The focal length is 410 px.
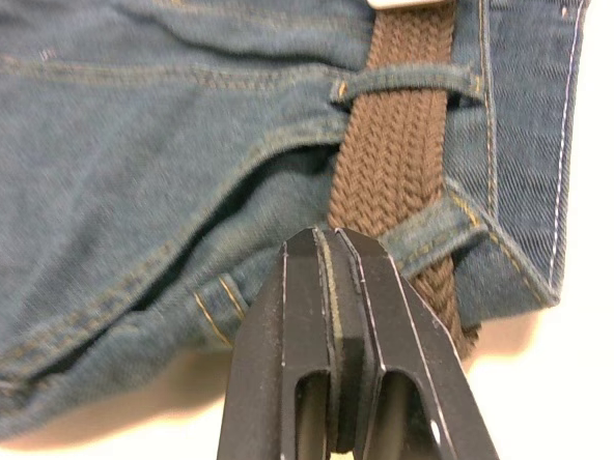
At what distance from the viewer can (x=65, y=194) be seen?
0.564 ft

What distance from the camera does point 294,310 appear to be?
0.063 metres

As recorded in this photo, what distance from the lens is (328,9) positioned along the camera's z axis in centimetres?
18.9

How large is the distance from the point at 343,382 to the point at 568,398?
9.4 centimetres

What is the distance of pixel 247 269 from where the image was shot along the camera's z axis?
0.403ft

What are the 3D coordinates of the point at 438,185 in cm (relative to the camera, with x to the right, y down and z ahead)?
(3.8, -1.3, 11.7)

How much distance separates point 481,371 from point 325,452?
0.077 m

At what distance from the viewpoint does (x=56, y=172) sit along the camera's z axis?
180 millimetres

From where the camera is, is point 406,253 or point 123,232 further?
point 123,232

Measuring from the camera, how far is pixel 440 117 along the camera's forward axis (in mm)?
135

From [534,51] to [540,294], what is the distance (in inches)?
4.41

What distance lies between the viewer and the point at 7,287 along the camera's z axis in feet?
0.506

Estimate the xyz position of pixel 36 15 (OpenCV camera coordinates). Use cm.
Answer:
(-15.7, -12.5, 23.4)

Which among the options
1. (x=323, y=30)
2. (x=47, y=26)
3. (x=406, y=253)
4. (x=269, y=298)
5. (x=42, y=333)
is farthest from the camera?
(x=47, y=26)

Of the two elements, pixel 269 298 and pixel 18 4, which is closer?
pixel 269 298

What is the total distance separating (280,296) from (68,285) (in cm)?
11.6

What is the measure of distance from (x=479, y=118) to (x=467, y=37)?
0.047 metres

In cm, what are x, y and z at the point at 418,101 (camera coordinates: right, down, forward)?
(3.9, -4.5, 14.2)

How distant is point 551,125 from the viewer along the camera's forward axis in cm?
14.5

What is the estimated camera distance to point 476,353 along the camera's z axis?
0.403 feet

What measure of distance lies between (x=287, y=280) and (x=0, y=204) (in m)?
0.169

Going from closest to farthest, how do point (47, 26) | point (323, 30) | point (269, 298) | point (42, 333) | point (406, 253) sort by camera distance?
point (269, 298), point (406, 253), point (42, 333), point (323, 30), point (47, 26)

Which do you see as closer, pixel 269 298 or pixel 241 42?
pixel 269 298
